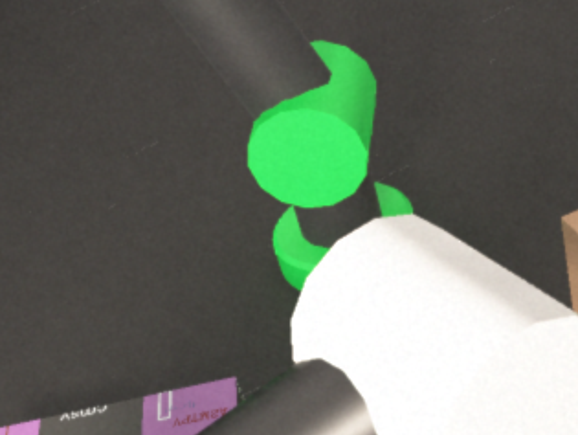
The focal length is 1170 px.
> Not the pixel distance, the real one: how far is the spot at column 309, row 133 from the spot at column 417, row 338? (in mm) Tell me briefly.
approx 502 mm
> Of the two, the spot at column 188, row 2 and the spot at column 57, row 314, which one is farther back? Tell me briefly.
The spot at column 57, row 314 is the more distant one.
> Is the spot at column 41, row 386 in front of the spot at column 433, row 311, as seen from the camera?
No.
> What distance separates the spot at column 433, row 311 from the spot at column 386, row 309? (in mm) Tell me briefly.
I get 18 mm.
